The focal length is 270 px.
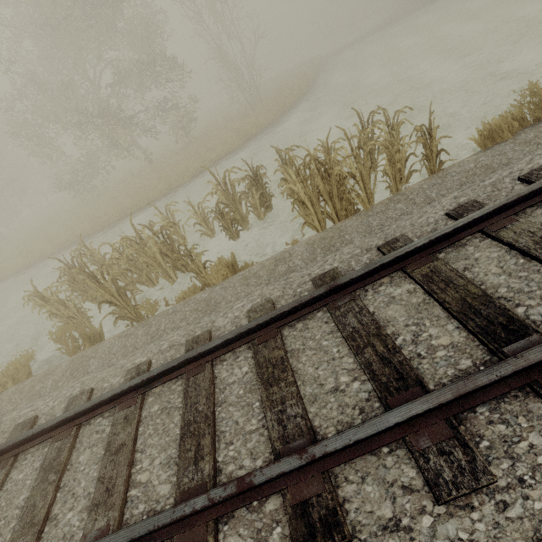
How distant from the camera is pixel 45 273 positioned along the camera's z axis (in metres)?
13.8

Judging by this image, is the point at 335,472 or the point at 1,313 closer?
the point at 335,472

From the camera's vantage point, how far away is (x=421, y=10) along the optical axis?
28.8 meters

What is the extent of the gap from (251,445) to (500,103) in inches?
392

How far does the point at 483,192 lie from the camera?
3646 mm

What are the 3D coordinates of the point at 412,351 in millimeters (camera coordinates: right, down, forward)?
(1308, 742, 2514)

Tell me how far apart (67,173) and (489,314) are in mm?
26553

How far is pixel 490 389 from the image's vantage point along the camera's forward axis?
199cm

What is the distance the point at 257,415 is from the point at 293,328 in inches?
40.8

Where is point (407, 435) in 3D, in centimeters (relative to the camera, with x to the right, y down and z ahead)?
(102, 123, 202)

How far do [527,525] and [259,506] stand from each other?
1.70 meters

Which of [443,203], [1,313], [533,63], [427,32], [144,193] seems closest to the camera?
[443,203]

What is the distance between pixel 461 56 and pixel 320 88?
9929 mm

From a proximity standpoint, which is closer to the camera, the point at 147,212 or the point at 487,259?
the point at 487,259

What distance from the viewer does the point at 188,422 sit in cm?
288

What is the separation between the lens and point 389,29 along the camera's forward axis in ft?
93.4

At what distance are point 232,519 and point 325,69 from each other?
106ft

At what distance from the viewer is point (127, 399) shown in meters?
3.48

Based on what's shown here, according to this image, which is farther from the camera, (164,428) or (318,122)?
(318,122)

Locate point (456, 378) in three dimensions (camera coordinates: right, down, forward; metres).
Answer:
(1.51, 0.87, 2.21)

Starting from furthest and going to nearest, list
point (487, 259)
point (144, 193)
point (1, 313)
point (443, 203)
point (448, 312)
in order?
1. point (144, 193)
2. point (1, 313)
3. point (443, 203)
4. point (487, 259)
5. point (448, 312)
